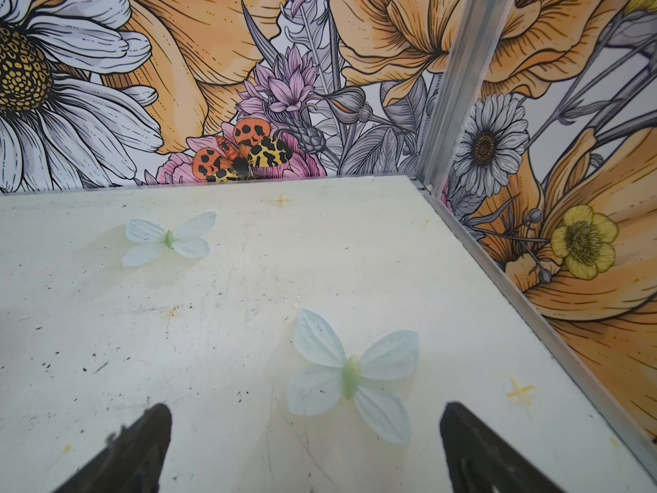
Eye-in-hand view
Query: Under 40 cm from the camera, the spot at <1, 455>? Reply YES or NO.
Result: YES
